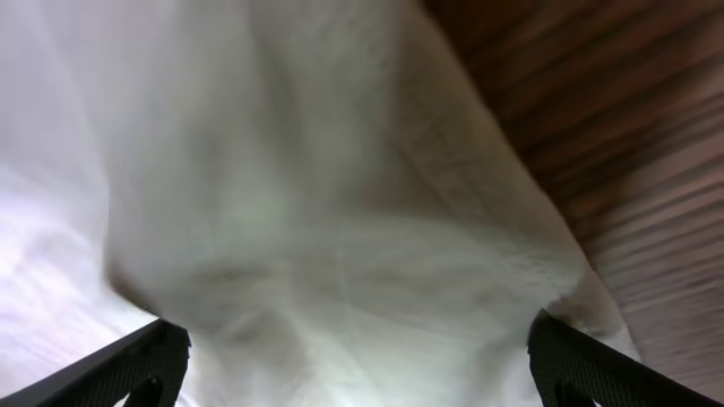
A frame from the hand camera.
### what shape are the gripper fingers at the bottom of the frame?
They're narrow and angled, tapering to rounded tips.

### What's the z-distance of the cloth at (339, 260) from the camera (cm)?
9.3

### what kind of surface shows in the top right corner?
brown, streaky, looks like wood grain

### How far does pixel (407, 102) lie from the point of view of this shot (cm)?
7.0

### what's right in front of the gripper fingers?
pale, whitish fabric

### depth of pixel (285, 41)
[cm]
6.8

